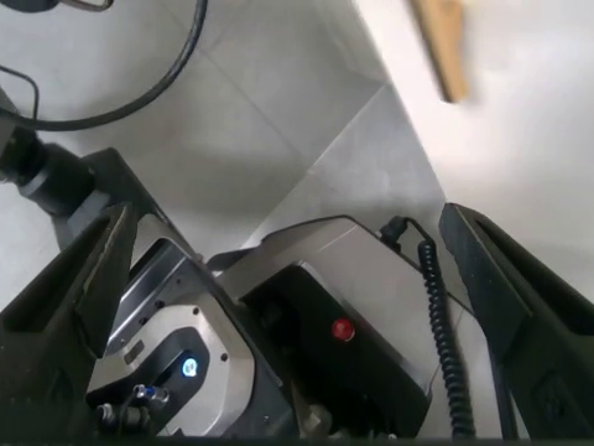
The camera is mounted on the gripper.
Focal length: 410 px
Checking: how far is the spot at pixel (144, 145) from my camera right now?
75.4 centimeters

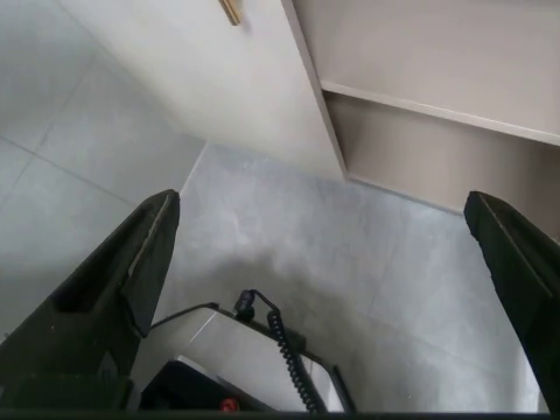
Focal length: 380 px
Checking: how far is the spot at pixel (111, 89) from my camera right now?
74.0 centimeters

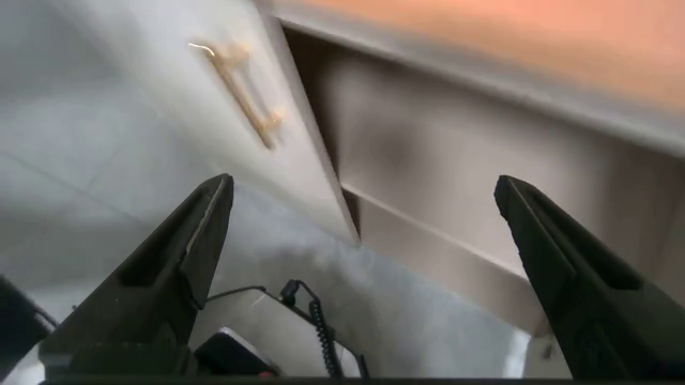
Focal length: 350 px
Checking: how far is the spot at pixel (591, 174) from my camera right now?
46.7 centimeters

